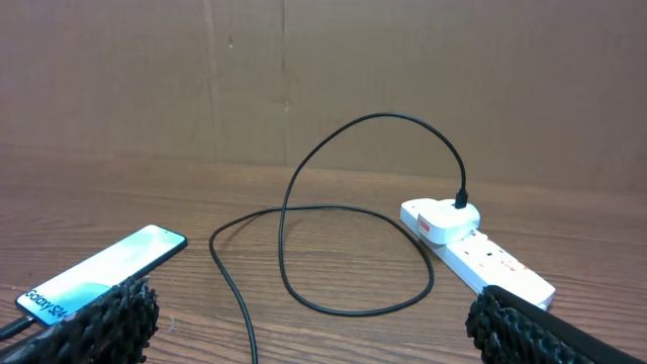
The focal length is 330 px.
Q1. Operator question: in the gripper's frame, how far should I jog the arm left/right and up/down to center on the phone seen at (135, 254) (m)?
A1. left 0.221 meters and down 0.169 meters

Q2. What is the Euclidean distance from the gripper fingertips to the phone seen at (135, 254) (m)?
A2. about 0.370 meters

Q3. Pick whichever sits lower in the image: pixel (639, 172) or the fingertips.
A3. the fingertips

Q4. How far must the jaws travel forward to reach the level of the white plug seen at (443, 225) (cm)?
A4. about 24.5 centimeters

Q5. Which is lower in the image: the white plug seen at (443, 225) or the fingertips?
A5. the fingertips

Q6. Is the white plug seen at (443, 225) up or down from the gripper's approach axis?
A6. down

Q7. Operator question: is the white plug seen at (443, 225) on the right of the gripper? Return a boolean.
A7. true

